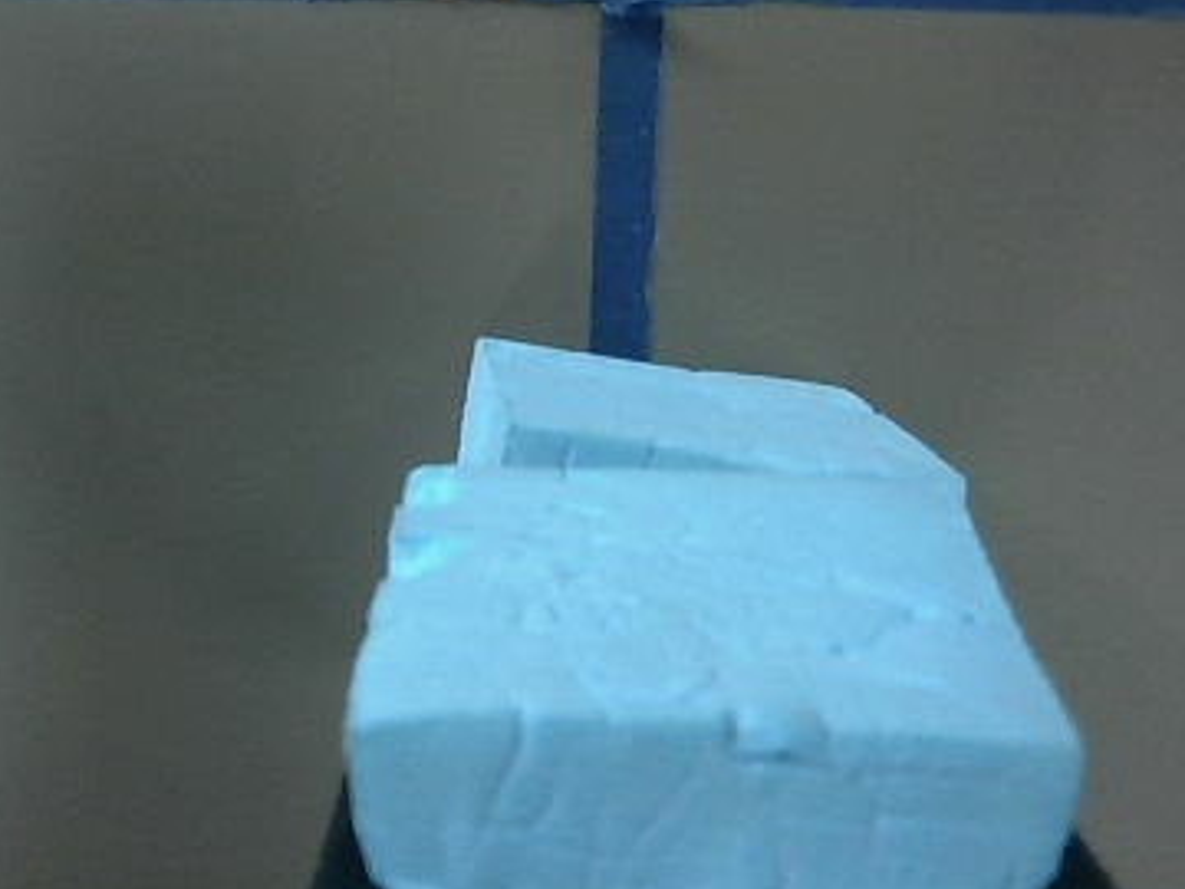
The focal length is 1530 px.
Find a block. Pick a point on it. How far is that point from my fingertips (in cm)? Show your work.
Where the fingertips would meet: at (680, 820), depth ≈ 16.0 cm
Block: at (719, 745), depth ≈ 12.0 cm
Forward = object depth - fingertip depth = 12.0 - 16.0 = -4.0 cm
Right of the fingertips ≈ 0.0 cm
Down from the fingertips ≈ -2.0 cm
Distance = √(forward² + right² + down²) = √((-4.0)² + 0.0² + (-2.0)²) = 4.5 cm
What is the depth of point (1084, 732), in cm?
25.6
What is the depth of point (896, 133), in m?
0.241
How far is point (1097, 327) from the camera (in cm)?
24.7
